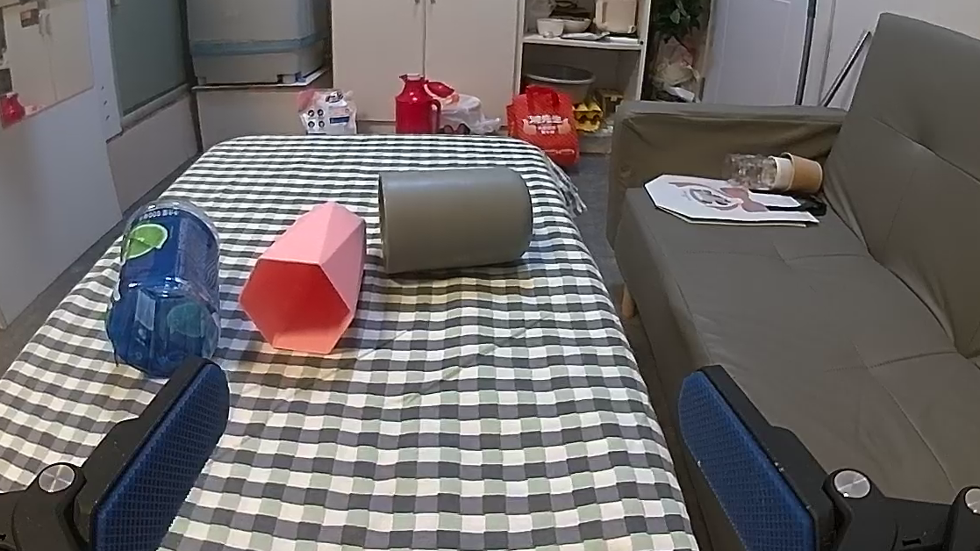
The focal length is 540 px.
- Once the photo is flipped top to bottom, which side of the frame holds the pink hexagonal cup at (x=304, y=285), left or right?
- Left.
- Suppose the image is mirrored across its horizontal midline. Is the pink hexagonal cup at (x=304, y=285) then right or left of centre?
- Left.
